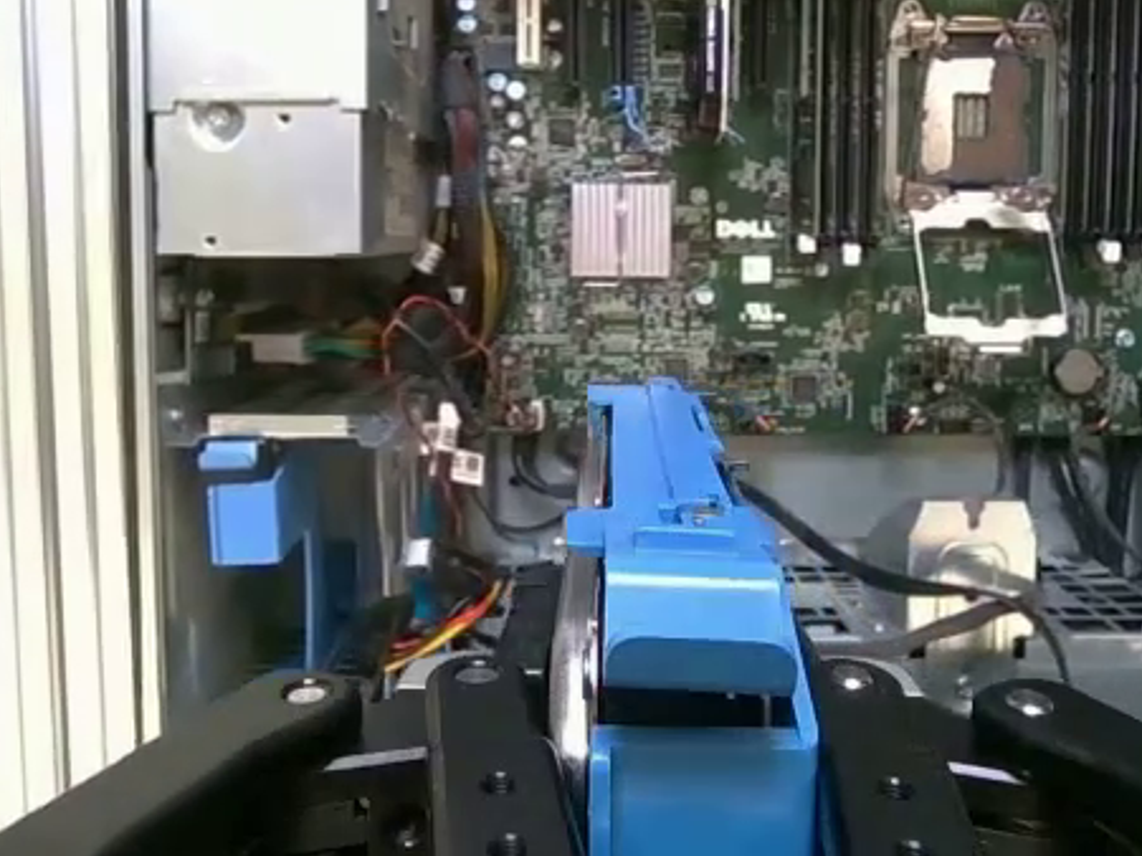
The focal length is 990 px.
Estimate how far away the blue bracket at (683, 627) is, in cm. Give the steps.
True size ~ 1.8 cm
Edge pixels: (604, 634), (793, 619)
Size in the image = sqrt((793 - 604)**2 + (634 - 619)**2) = 190 px
Distance from the camera = focal length * true size / size in the image = 990 * 1.8 / 190 = 9.4 cm
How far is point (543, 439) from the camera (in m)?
0.460
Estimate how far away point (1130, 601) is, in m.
0.419
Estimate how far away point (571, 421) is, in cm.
45.0
